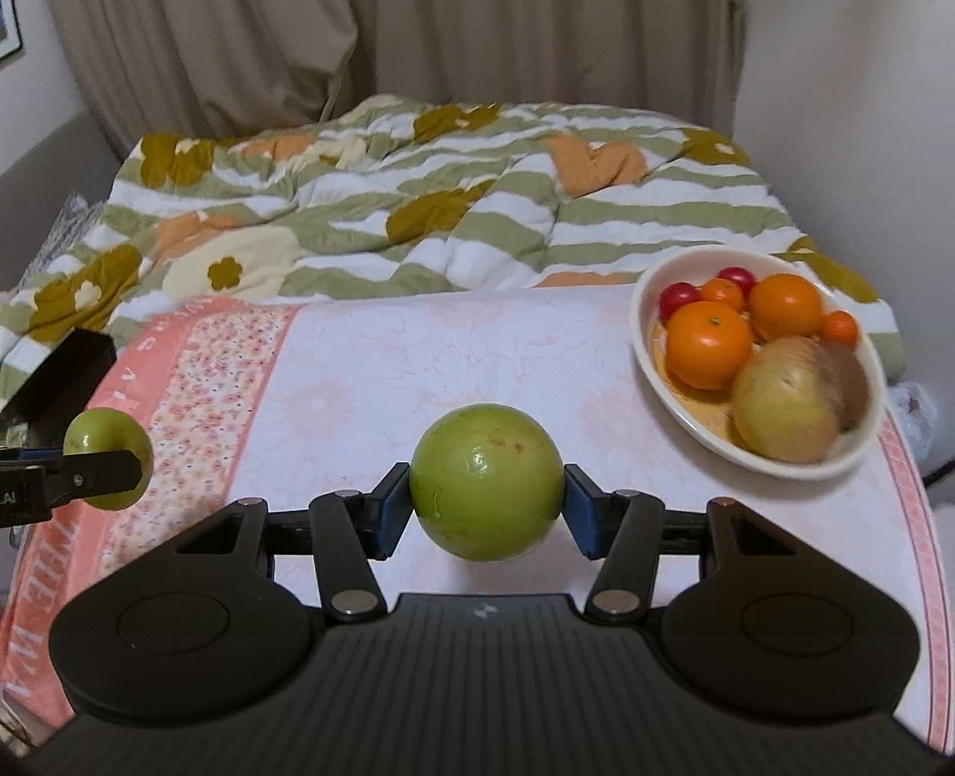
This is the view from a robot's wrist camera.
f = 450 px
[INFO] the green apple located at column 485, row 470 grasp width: 0.043 m
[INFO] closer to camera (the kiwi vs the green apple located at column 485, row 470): the green apple
